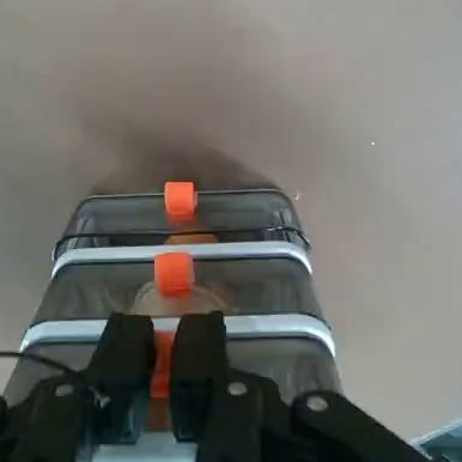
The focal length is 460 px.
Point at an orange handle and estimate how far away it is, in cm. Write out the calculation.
Pixel: (171, 273)
Opposite edges: (174, 253), (174, 297)
Span in pixels = 297 − 253 = 44 px
Actual span ≈ 2.0 cm
Distance = focal length × actual span ÷ span in pixels = 460 × 2.0 ÷ 44 = 20.9 cm
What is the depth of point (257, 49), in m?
0.231
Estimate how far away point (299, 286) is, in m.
0.206
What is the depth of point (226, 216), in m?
0.247
